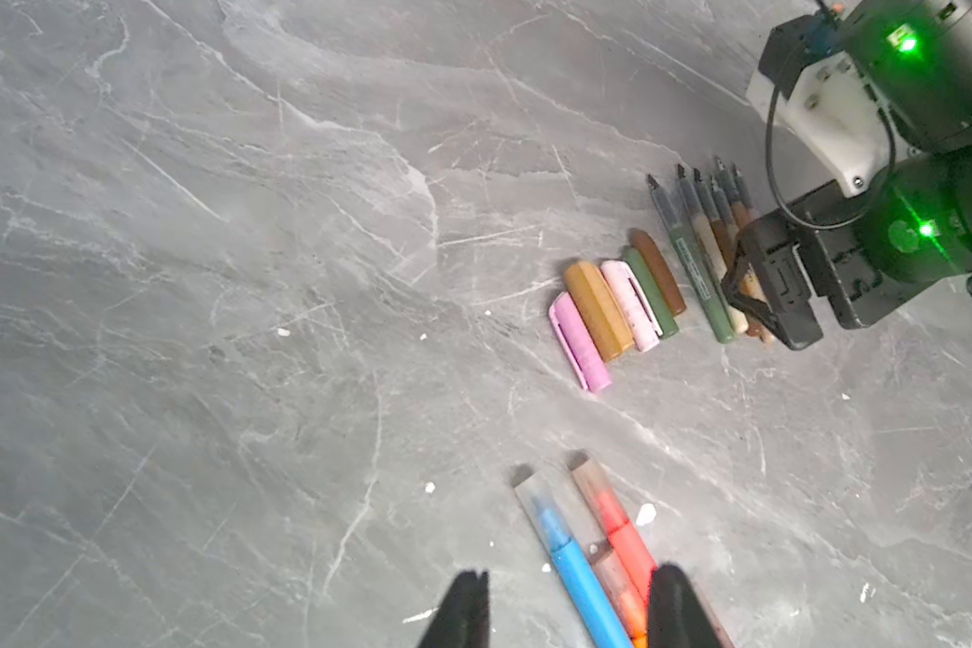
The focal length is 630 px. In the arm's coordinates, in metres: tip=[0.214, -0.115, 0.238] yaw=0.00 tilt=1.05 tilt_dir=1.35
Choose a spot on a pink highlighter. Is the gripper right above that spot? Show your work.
Pink highlighter: pixel (569, 323)
Spot straight below the gripper: (380, 642)
Offset right in the picture ≈ 0.084 m
Offset up in the picture ≈ 0.151 m
Picture right, in the arm's axes = (cos(yaw), sin(yaw)) = (cos(0.00), sin(0.00)) = (1.000, 0.000)
Picture up, in the arm's axes = (-sin(yaw), cos(yaw)) = (0.000, 1.000)
Move = offset right × picture right + offset up × picture up = 0.084 × (1.000, 0.000) + 0.151 × (0.000, 1.000) = (0.084, 0.151) m
Target = tip + move = (0.214, -0.115) + (0.084, 0.151) = (0.298, 0.036) m
Distance to move = √(0.084² + 0.151²) = 0.173 m
Lined up (within 0.02 m)? 0.173 ≥ 0.02, so no
